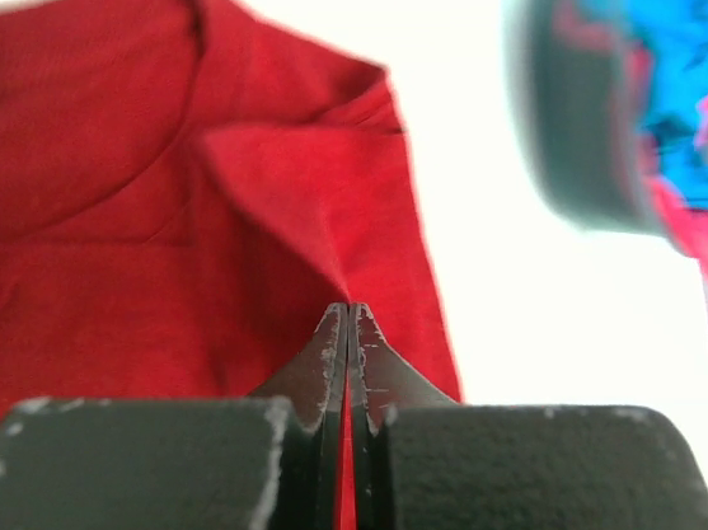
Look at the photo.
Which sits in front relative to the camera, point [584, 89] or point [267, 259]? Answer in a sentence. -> Point [267, 259] is the nearer one.
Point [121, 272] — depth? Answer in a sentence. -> Its depth is about 168 mm.
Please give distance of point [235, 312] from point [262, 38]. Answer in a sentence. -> I'd say 111 mm.
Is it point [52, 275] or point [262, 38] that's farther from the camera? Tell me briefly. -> Looks like point [262, 38].
